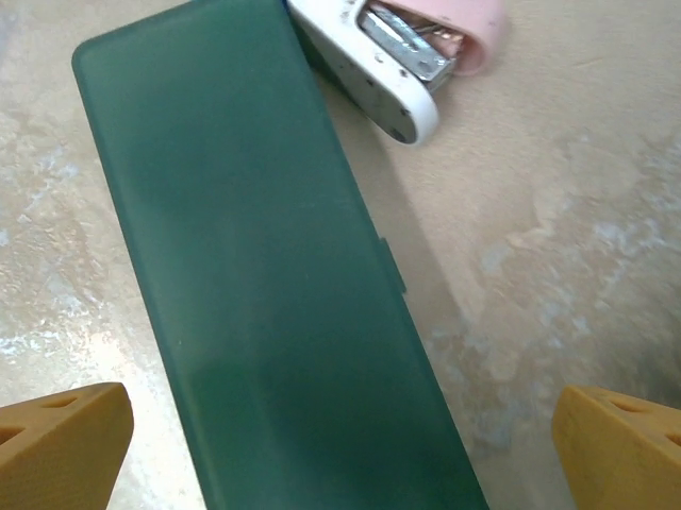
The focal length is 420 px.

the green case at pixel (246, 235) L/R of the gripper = left
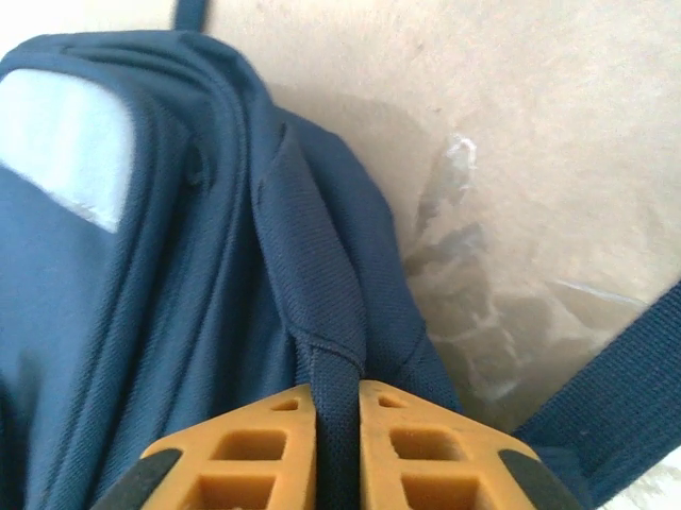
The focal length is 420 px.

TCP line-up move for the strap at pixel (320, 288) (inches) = left: 0 / up: 1
